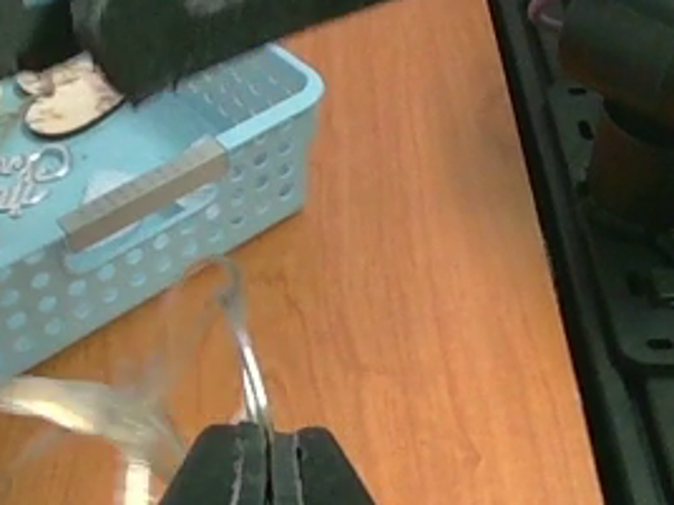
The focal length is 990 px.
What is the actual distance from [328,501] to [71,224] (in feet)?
1.084

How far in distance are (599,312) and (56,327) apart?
0.246 metres

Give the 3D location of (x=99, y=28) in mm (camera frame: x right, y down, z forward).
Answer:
(-31, -29, 125)

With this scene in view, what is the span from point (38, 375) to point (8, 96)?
21.1 centimetres

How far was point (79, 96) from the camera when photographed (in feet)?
1.873

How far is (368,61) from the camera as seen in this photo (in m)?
0.609

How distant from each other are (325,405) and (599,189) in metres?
0.169

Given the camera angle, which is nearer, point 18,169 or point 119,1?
point 119,1

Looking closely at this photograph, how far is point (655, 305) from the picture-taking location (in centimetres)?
45.6

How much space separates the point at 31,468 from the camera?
1.355ft

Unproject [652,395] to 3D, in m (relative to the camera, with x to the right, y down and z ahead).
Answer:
(0.132, 0.059, 0.434)

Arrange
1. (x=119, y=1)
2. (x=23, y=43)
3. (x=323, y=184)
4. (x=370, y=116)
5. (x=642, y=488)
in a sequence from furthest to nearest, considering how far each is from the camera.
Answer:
(x=370, y=116)
(x=323, y=184)
(x=642, y=488)
(x=23, y=43)
(x=119, y=1)

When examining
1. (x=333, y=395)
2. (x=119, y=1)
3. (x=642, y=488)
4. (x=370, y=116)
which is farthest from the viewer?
(x=370, y=116)

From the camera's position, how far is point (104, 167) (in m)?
0.537

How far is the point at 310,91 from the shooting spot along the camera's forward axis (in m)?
0.453

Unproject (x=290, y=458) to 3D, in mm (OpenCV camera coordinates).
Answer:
(-4, 18, 89)

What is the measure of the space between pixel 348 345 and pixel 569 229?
0.132 metres

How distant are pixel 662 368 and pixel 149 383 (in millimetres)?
221

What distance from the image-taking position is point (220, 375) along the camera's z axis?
44.6 centimetres

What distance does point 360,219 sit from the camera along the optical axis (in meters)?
0.512

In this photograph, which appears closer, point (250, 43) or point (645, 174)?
point (250, 43)

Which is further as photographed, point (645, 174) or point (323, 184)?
point (323, 184)

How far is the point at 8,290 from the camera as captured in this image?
396 mm
